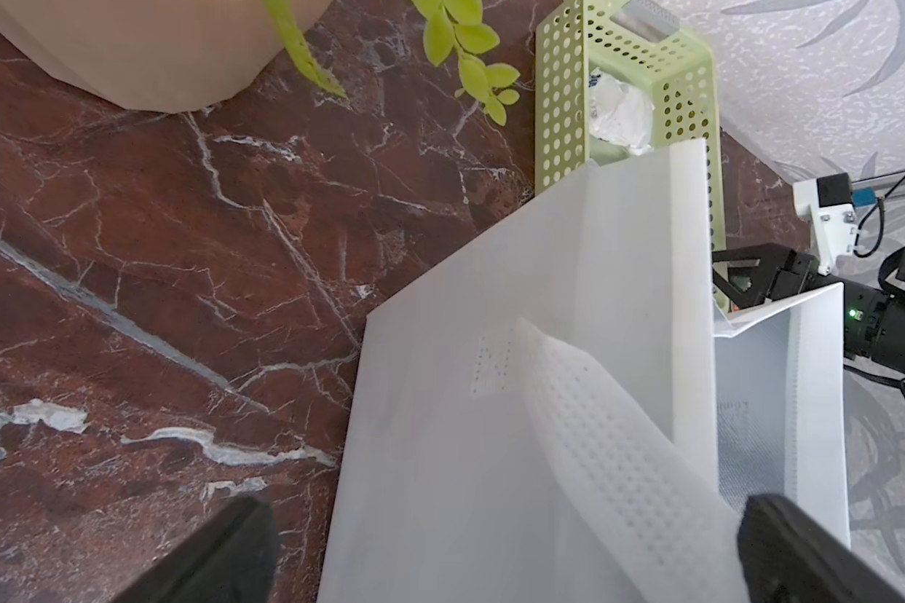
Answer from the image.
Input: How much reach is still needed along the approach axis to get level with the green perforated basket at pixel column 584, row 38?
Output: 42.6 cm
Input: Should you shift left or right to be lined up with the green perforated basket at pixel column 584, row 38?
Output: right
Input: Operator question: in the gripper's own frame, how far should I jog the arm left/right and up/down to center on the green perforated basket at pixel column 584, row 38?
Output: right 7.3 cm / up 4.2 cm
